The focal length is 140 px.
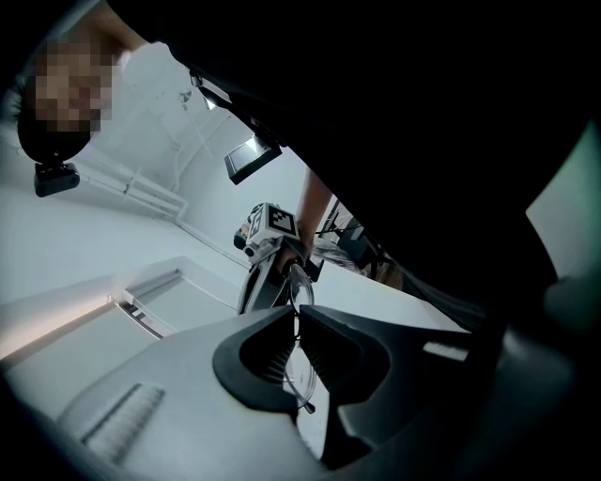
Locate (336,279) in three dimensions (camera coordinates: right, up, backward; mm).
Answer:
(180, -199, -687)

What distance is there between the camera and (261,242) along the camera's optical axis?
229 mm

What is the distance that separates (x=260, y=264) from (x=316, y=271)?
0.11 metres

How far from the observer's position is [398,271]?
1051 millimetres

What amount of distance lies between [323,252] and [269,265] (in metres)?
0.77

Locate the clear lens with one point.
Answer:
[300,372]

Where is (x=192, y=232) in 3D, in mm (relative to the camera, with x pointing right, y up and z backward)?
(-2243, 152, -2549)

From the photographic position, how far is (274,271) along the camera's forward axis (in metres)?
0.20

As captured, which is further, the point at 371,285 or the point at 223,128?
the point at 223,128

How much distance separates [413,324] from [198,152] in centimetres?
390.0

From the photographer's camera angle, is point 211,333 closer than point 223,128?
Yes

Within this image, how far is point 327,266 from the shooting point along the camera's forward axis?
0.83m

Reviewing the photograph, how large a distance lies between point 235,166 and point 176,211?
10.664 ft

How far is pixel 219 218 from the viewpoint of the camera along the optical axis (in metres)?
2.67

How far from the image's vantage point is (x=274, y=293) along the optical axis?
0.629ft

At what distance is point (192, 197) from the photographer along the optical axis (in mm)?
2499

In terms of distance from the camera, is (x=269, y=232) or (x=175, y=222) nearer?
(x=269, y=232)

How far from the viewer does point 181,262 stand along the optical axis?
4.203 ft
